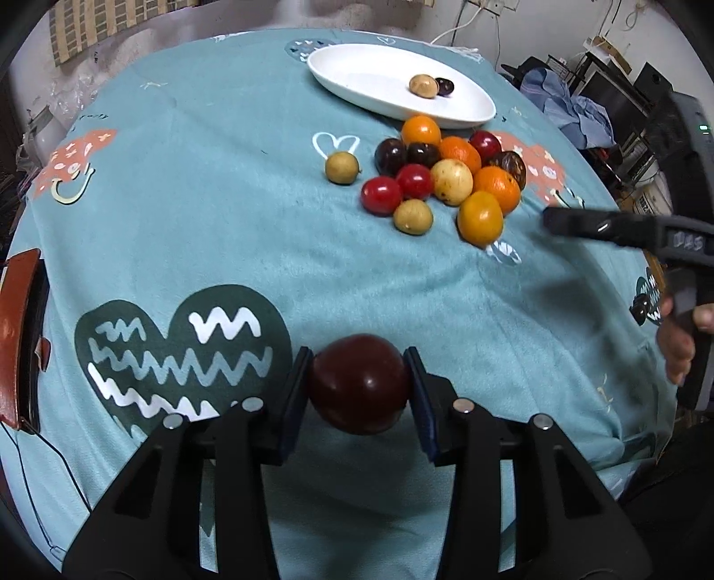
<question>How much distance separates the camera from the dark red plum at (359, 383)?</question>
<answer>9.1 centimeters</answer>
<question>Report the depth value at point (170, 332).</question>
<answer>13.1 centimeters</answer>
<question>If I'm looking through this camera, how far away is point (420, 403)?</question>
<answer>8.7 centimeters</answer>
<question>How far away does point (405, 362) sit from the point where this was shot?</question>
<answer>10.8 centimeters</answer>
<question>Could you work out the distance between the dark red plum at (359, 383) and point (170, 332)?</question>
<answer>11.6 centimeters</answer>
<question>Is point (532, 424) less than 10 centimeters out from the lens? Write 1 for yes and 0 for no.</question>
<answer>1</answer>
